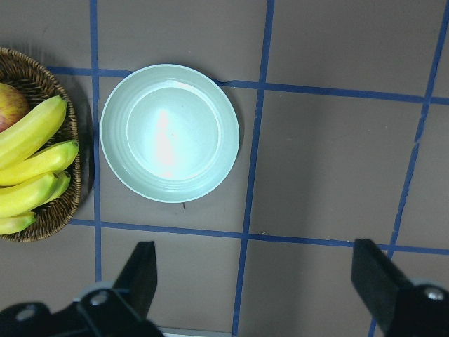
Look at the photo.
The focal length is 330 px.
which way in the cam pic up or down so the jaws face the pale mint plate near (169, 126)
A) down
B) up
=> B
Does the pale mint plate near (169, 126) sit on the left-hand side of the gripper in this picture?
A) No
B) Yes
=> B
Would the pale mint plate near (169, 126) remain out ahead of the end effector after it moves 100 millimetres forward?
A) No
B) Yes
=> B
